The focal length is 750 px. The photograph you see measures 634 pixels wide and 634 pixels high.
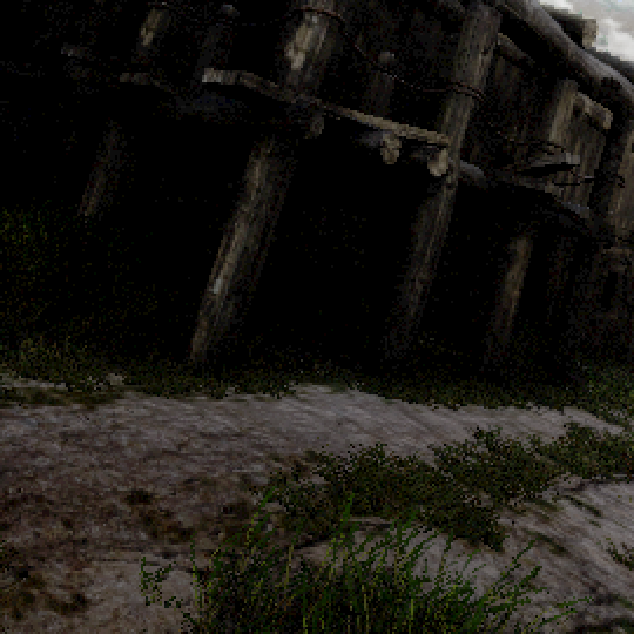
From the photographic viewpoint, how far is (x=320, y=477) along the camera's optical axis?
4.92 m

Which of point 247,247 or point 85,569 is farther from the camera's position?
point 247,247

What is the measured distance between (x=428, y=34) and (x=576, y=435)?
6.32 m

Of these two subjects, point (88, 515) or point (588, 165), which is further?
point (588, 165)

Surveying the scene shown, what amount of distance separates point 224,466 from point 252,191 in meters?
2.93

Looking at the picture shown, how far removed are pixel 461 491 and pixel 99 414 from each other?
2.43 metres

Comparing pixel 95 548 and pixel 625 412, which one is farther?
pixel 625 412

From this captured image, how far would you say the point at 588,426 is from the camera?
8.18 metres

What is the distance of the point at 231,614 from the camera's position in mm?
3322

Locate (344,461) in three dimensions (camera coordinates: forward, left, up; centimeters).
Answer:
(529, -21, -96)

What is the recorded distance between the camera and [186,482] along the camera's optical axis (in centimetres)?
432

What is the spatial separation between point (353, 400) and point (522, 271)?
14.7 feet

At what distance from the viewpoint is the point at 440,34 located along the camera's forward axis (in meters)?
11.0

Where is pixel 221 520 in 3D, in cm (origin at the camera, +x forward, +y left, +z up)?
(408, 46, -102)

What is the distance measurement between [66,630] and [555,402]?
302 inches

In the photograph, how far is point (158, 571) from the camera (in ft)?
10.8

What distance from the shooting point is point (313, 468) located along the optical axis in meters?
4.92

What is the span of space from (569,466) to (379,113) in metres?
3.92

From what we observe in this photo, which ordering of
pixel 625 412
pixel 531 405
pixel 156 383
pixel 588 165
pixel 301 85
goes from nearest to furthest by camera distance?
pixel 156 383 < pixel 301 85 < pixel 531 405 < pixel 625 412 < pixel 588 165

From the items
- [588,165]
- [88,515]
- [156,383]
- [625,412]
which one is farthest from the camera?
[588,165]

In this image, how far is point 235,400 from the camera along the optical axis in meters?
5.71

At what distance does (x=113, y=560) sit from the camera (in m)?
3.54

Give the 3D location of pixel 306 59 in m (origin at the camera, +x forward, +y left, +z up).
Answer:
(6.69, 0.08, 2.36)
